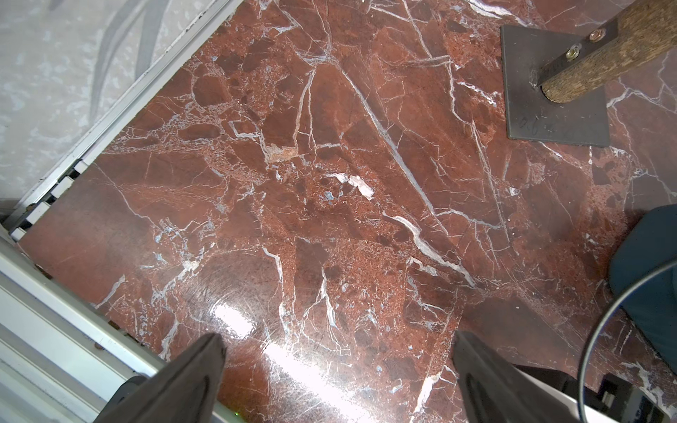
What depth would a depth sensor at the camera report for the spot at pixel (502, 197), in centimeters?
27.8 cm

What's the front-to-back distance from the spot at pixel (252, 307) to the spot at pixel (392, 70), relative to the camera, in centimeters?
4.9 cm

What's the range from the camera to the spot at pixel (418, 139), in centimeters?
27.3 cm

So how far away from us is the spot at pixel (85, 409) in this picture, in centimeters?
20.0 cm

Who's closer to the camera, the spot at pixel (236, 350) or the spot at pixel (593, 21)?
the spot at pixel (236, 350)

